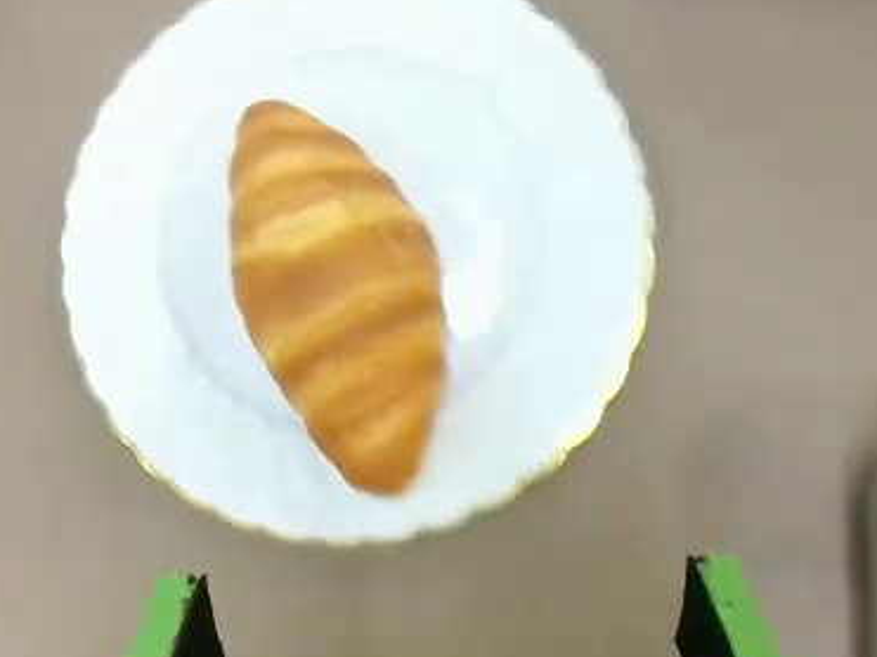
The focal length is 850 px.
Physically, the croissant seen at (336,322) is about 4.9 inches in length.
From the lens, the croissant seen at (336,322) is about 10.6 inches away.
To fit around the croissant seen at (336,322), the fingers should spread 2.7 inches.
